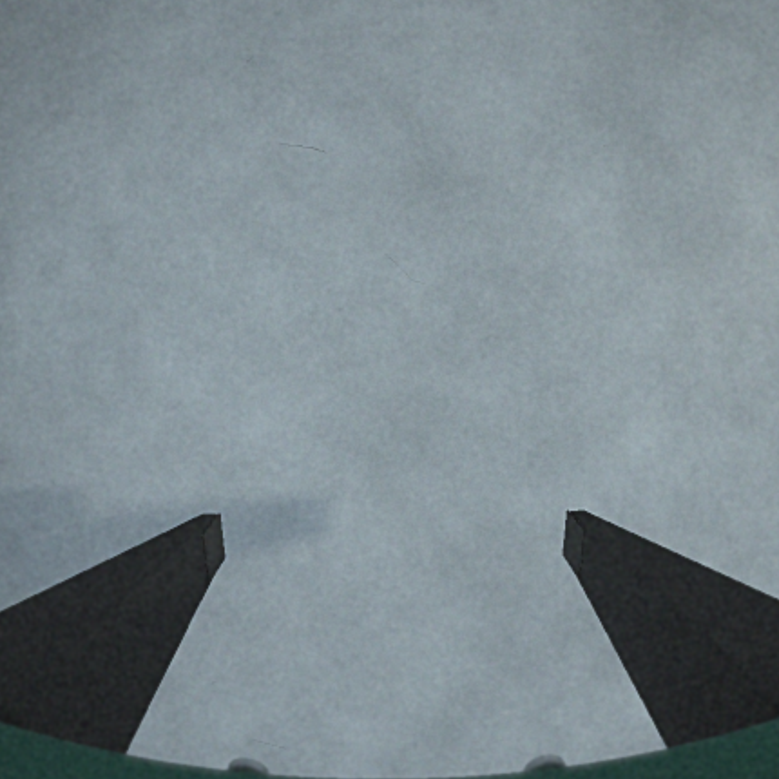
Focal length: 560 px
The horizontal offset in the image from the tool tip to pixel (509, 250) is 4.6 cm right.
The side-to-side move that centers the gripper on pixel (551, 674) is 7.8 cm right.
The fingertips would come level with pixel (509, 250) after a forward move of 6.3 cm.
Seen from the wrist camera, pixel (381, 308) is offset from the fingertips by 0.5 cm left.
